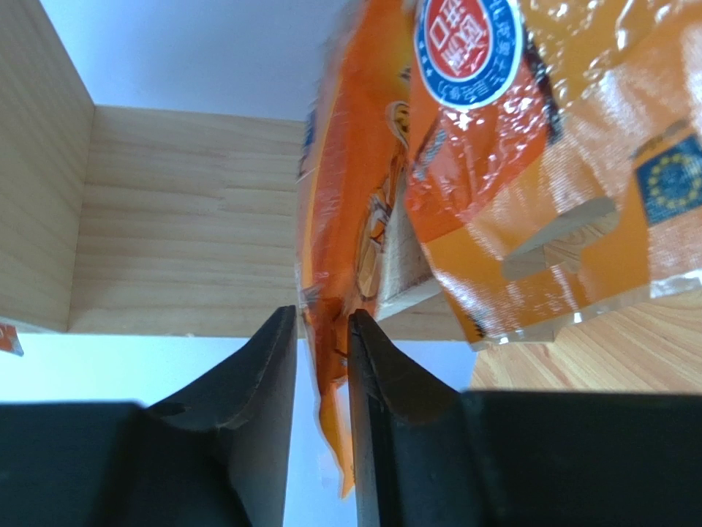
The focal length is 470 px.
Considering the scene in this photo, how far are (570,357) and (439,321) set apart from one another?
11.5 centimetres

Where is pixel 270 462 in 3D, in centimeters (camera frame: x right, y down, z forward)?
(-1.5, 3.7, 8.6)

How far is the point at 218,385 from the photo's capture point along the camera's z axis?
83 millimetres

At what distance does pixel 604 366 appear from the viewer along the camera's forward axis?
1.237 ft

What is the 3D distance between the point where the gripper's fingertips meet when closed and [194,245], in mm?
267

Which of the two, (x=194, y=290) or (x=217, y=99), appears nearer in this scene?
(x=194, y=290)

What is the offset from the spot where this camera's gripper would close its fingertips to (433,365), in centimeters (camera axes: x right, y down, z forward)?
(11.7, 11.7, 47.8)

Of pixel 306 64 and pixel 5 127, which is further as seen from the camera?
pixel 306 64

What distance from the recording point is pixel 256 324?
1.255ft

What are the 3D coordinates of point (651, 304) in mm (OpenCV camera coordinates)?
(205, 28, 335)

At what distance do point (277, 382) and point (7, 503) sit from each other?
0.223 feet

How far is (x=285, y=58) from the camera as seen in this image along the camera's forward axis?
0.459 meters

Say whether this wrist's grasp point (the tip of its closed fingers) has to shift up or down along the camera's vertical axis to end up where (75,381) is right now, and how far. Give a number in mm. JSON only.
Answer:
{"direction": "down", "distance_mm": 131}

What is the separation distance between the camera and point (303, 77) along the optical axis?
472 mm

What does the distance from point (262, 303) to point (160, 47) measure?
0.859 ft

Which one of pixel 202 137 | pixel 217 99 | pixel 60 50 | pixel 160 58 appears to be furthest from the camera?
pixel 217 99

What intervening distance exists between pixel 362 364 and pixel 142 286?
320mm

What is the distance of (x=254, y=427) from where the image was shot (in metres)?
0.068

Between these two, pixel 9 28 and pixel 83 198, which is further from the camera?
pixel 83 198

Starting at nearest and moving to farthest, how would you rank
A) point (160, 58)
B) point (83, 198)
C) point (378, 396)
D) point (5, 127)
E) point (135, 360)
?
point (378, 396)
point (5, 127)
point (83, 198)
point (160, 58)
point (135, 360)

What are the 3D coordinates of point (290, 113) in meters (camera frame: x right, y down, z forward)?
(-0.063, -0.154, 0.481)

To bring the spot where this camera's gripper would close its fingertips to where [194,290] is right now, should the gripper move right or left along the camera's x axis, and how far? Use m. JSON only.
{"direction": "left", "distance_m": 0.117}

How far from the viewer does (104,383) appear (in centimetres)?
57.5

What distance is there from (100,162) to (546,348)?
43.0 centimetres

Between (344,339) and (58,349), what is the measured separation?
548 millimetres

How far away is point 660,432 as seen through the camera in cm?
3.4

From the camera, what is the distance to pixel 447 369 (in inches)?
24.51
